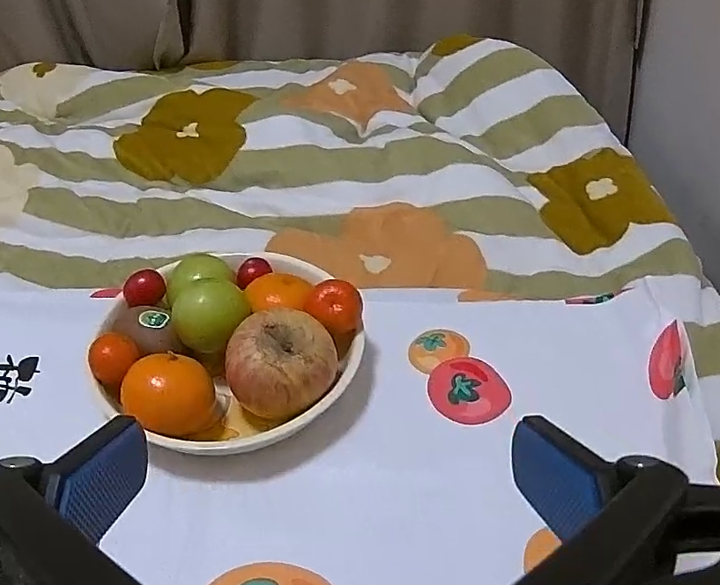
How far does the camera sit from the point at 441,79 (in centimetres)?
122.9

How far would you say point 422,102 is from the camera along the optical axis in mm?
1243

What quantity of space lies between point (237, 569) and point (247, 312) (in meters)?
0.173

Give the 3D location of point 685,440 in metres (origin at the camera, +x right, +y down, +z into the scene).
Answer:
(0.207, 0.095, 0.374)

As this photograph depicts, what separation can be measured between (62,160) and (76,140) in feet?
0.232

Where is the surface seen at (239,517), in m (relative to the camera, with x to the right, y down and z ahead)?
(-0.073, 0.139, 0.384)

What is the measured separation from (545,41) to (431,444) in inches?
50.52

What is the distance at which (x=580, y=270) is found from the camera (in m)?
0.831

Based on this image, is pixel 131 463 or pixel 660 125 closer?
pixel 131 463

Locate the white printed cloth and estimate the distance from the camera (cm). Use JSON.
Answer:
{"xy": [404, 486], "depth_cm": 40.3}

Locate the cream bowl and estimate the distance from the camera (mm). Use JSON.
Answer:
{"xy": [342, 385], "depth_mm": 422}

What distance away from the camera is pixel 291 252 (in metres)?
0.874

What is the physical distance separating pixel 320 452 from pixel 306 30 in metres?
1.218

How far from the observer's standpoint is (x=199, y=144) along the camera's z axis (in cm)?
106.5

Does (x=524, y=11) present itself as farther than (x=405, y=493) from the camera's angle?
Yes

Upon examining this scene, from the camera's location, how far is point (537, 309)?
1.735 ft

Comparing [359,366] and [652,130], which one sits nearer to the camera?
[359,366]

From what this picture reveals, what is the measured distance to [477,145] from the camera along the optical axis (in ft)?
3.708

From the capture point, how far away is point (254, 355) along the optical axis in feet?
1.308
